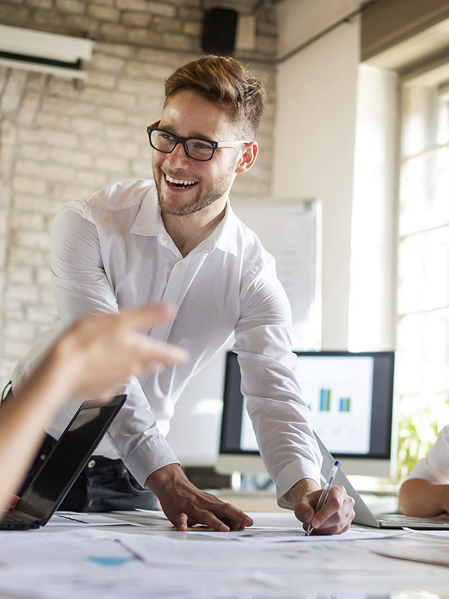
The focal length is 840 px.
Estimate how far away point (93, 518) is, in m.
1.55
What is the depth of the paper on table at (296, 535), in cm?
138.3
